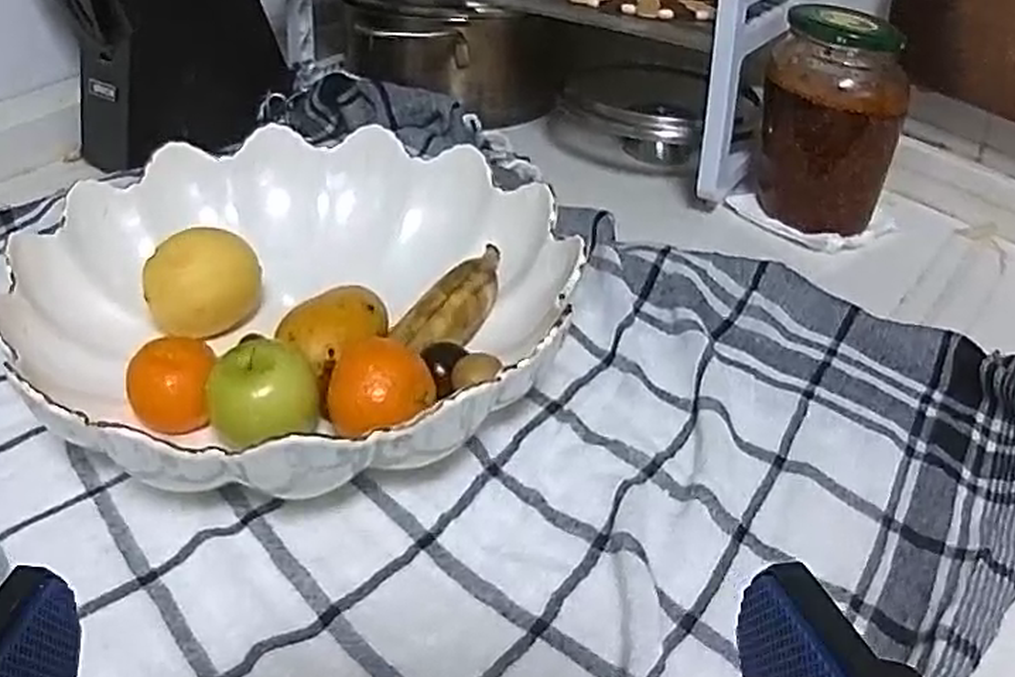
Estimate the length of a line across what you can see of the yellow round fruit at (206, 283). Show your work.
True size ~ 6.1 cm
Edges: (142, 283), (262, 283)
Apparent size = 262 - 142 = 120 px
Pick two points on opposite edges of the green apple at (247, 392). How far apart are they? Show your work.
True size ~ 4.7 cm
Edges: (208, 402), (315, 375)
Apparent size = sqrt((315 - 208)**2 + (402 - 375)**2) = 110 px
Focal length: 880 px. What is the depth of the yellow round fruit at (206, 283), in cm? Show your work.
Distance = focal length * true size / apparent size = 880 * 6.1 / 120 = 44.7 cm
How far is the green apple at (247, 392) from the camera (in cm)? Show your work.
Distance = focal length * true size / apparent size = 880 * 4.7 / 110 = 37.6 cm
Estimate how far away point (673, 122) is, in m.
0.584
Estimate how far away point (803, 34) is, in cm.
50.4
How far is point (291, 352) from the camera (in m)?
0.364
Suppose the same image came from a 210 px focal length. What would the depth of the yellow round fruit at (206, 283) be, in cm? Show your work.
Distance = focal length * true size / apparent size = 210 * 6.1 / 120 = 10.7 cm
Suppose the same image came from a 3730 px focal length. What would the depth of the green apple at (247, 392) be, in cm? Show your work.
Distance = focal length * true size / apparent size = 3730 * 4.7 / 110 = 159.4 cm
